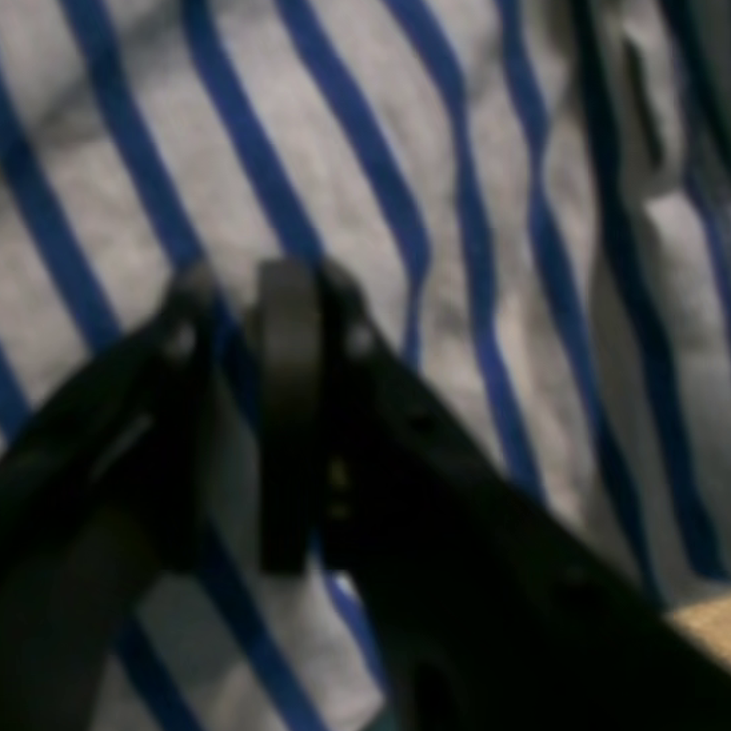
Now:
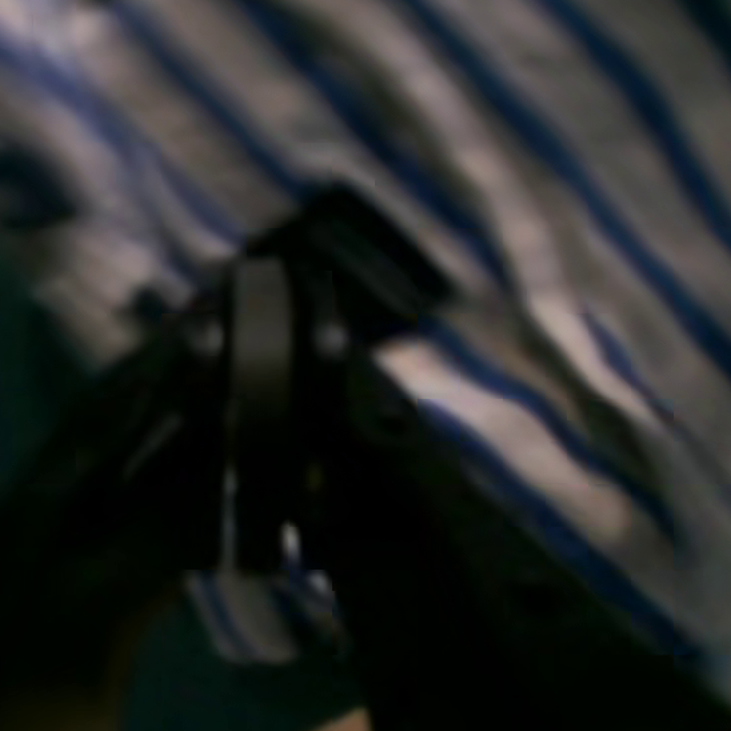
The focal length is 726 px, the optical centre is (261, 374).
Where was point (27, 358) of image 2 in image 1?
out of view
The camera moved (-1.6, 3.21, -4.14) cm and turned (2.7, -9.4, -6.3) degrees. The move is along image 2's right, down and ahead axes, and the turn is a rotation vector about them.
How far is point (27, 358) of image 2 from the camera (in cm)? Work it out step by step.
Same point in image 1: out of view, so can't triangulate
Estimated depth ~ 21.5 cm
